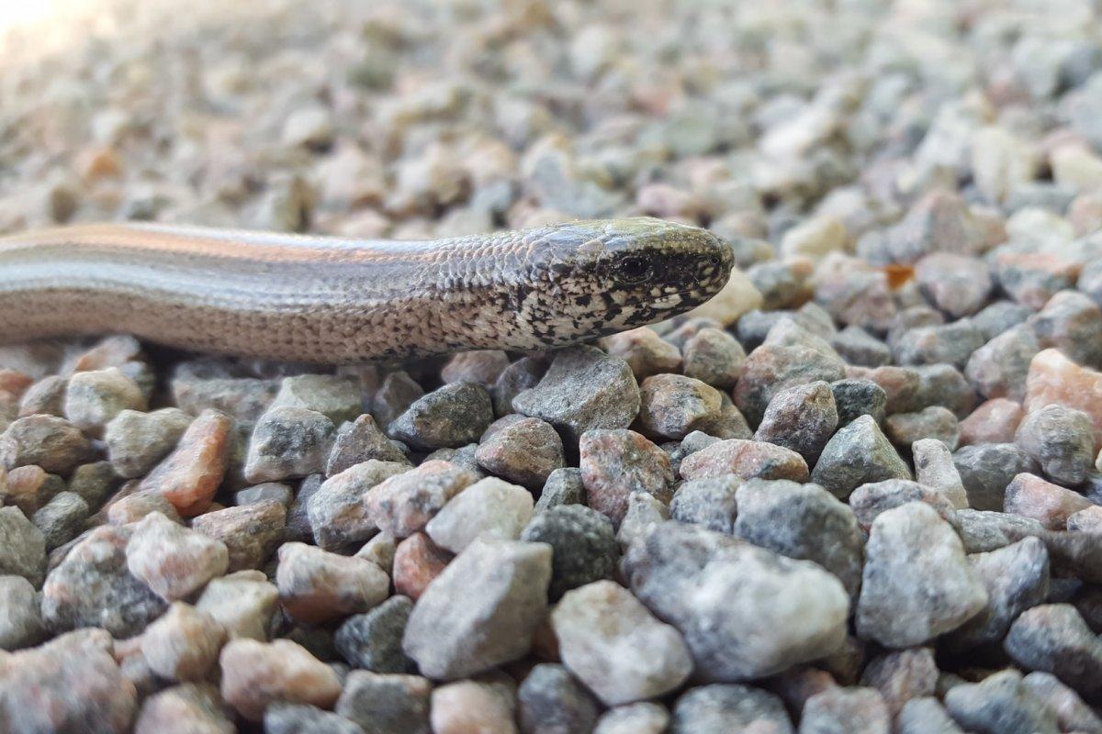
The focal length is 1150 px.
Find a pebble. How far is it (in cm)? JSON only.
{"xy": [735, 600], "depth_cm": 7.8}
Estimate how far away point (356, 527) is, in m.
0.098
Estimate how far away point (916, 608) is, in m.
0.083
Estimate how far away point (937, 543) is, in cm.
8.5
